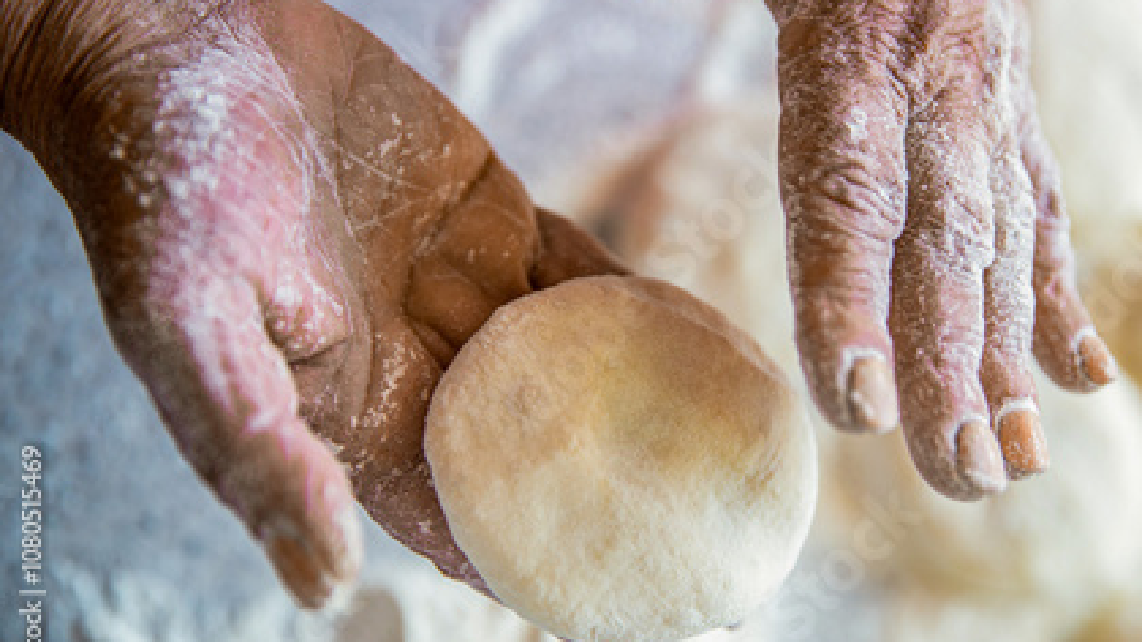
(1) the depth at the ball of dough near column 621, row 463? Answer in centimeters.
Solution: around 24.8cm
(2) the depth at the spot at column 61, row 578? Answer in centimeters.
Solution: around 33.7cm
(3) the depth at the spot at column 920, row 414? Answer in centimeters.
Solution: around 23.3cm
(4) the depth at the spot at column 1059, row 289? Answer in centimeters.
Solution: around 27.9cm
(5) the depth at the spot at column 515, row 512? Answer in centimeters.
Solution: around 24.3cm
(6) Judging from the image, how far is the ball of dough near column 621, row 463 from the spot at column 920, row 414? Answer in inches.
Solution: around 2.2in
